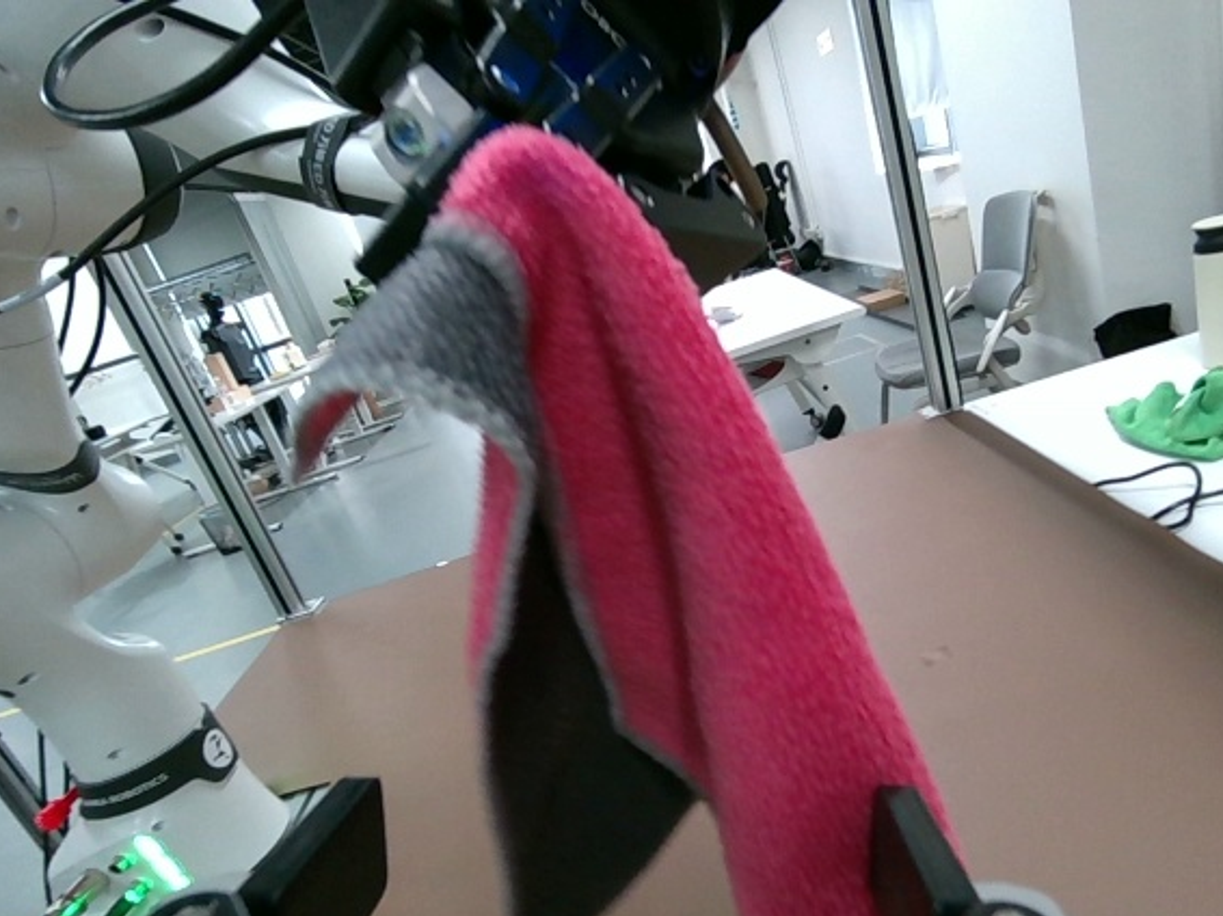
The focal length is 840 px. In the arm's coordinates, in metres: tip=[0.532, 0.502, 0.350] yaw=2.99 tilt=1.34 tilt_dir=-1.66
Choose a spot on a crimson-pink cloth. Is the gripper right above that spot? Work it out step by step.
Crimson-pink cloth: at (705, 584)
Where the gripper would land: (632, 826)
Offset right in the picture ≈ 0.028 m
Offset up in the picture ≈ 0.009 m
Picture right, in the arm's axes = (cos(yaw), sin(yaw)) = (cos(2.99), sin(2.99)) = (-0.989, 0.151)
Picture up, in the arm's axes = (-sin(yaw), cos(yaw)) = (-0.151, -0.989)
Move = offset right × picture right + offset up × picture up = 0.028 × (-0.989, 0.151) + 0.009 × (-0.151, -0.989) = (-0.029, -0.005) m
Goal = tip + move = (0.532, 0.502) + (-0.029, -0.005) = (0.503, 0.497) m
Length of the move = √((-0.029)² + (-0.005)²) = 0.029 m
Lined up (within 0.02 m)? 0.029 ≥ 0.02, so no
